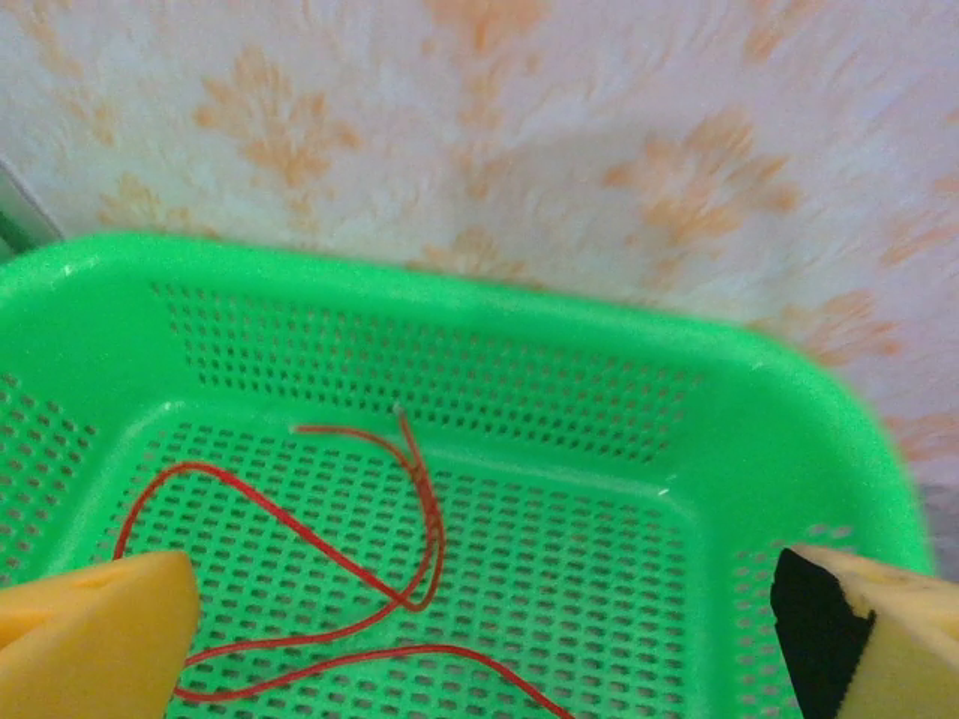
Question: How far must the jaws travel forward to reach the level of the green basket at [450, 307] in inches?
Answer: About 6.1 in, forward only.

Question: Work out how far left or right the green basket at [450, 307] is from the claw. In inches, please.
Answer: For the green basket at [450, 307]: 0.5 in to the left.

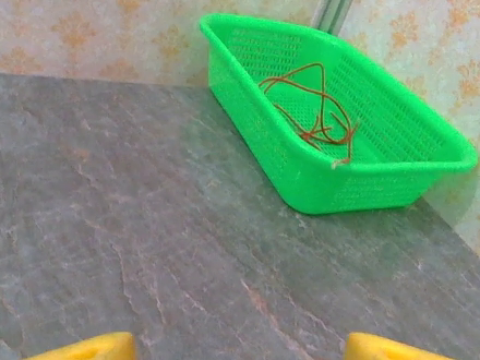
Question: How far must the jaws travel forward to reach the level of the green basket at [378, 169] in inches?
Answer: About 11.9 in, forward only.

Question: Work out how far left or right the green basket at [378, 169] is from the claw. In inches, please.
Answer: For the green basket at [378, 169]: 5.1 in to the right.

